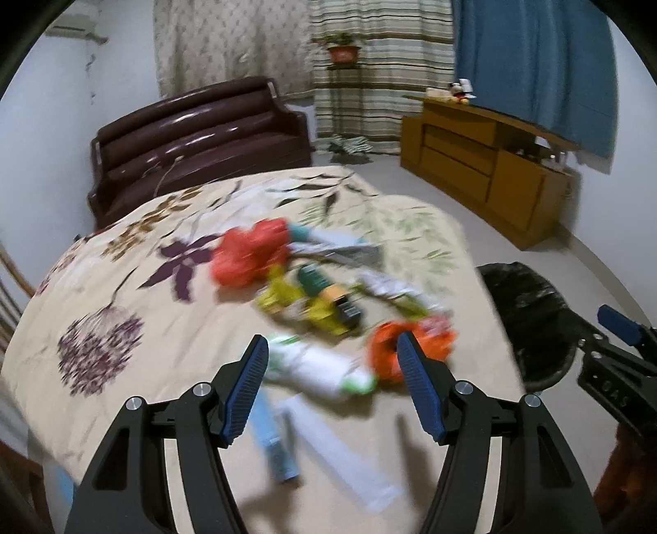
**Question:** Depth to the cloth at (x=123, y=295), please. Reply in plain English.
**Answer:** Approximately 22.9 centimeters.

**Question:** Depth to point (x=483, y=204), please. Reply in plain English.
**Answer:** Approximately 132.6 centimeters.

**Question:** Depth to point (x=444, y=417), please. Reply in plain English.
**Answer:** Approximately 6.3 centimeters.

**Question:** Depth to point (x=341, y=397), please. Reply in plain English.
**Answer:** Approximately 13.6 centimeters.

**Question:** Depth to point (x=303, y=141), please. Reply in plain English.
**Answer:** Approximately 189.9 centimeters.

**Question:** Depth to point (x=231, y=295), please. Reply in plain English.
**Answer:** Approximately 22.5 centimeters.

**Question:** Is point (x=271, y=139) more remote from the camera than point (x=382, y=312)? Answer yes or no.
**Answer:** Yes

